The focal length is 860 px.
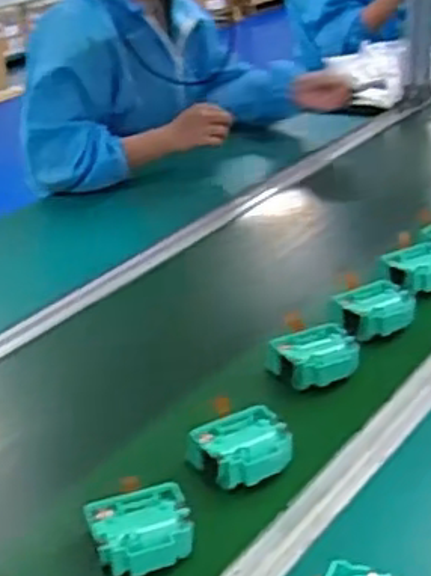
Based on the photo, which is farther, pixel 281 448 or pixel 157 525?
pixel 281 448

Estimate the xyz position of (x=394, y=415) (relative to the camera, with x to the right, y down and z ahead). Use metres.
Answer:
(0.168, 0.121, 0.820)

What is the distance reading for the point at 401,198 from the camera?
2.008 metres

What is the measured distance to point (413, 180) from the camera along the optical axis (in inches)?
77.81

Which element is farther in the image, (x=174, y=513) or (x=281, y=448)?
(x=281, y=448)

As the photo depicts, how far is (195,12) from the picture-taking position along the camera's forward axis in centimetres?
159.7

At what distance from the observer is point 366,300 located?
969mm

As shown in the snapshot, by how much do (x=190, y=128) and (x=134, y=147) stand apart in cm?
10.3

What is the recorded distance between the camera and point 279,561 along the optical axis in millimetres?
646

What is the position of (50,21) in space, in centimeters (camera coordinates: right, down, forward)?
(-27.2, -43.7, 140.6)

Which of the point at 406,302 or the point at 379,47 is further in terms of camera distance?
the point at 379,47

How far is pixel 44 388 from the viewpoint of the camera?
219.8cm

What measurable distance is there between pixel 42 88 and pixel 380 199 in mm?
922

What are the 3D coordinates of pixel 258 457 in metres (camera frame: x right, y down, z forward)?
(0.036, 0.144, 0.728)

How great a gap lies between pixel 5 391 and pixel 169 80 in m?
1.003

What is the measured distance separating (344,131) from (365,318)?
0.841m

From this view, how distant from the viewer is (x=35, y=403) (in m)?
2.196

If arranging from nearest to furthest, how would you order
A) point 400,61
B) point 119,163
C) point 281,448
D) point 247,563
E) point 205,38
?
point 247,563 < point 281,448 < point 119,163 < point 205,38 < point 400,61

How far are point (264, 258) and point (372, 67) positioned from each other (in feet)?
1.698

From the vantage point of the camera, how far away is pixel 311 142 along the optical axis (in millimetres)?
1629

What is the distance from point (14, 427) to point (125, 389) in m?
0.305

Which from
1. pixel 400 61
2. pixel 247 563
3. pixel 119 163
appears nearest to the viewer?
pixel 247 563

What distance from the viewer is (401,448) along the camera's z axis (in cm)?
77.6
